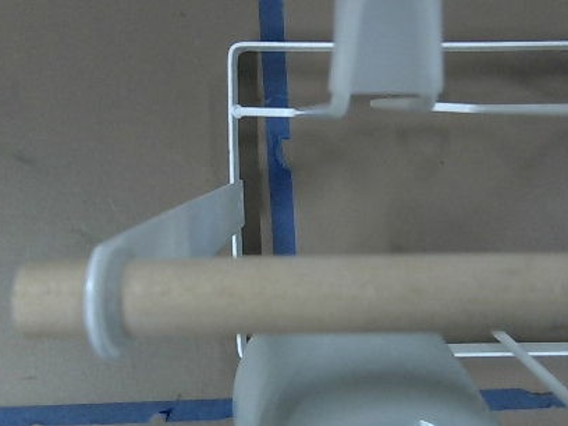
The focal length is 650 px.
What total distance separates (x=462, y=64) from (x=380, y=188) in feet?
0.202

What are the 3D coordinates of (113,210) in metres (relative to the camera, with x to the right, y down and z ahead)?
(-0.073, -0.001, 0.286)

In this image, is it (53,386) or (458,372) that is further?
(53,386)

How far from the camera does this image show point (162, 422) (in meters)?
0.294

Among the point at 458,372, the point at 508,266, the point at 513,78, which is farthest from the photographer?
the point at 513,78

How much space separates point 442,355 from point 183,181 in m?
0.162

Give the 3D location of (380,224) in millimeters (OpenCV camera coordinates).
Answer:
(42, 5, 276)

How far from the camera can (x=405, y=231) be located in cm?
27.5

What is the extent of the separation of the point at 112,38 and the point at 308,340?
0.172 m

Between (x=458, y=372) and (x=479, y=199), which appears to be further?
(x=479, y=199)

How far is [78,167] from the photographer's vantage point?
0.934 ft

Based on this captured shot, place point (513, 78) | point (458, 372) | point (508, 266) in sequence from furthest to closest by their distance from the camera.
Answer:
point (513, 78)
point (458, 372)
point (508, 266)

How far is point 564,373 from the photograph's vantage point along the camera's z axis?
0.907 feet

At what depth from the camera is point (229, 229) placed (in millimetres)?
246

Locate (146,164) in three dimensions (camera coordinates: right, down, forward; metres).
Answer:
(-0.058, -0.020, 0.282)

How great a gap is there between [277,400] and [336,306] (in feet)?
0.188

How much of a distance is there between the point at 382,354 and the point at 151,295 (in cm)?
6.2

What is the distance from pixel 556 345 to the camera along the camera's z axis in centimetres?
27.4

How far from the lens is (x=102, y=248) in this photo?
11.0cm

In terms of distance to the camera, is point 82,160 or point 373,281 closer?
point 373,281

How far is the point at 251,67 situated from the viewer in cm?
27.3

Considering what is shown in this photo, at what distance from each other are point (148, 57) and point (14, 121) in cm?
6.3

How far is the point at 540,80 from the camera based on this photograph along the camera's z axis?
10.40 inches
